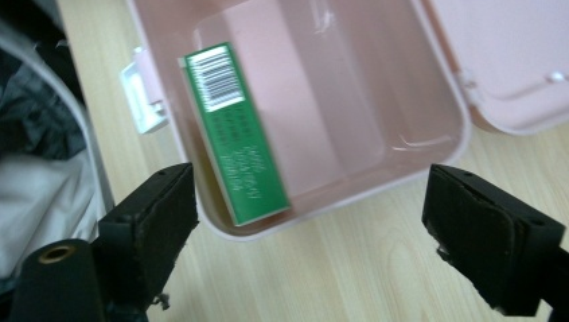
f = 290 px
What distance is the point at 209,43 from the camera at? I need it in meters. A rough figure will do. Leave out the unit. 0.30
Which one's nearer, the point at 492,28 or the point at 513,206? point at 513,206
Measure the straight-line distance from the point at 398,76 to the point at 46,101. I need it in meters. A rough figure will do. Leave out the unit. 0.37
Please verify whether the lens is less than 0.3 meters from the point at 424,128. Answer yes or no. Yes.
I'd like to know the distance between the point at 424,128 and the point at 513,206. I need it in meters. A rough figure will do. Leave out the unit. 0.15
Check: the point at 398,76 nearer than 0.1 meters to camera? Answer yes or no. No.
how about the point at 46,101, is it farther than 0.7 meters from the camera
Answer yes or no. No.
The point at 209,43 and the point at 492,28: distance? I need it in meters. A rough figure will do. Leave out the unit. 0.24
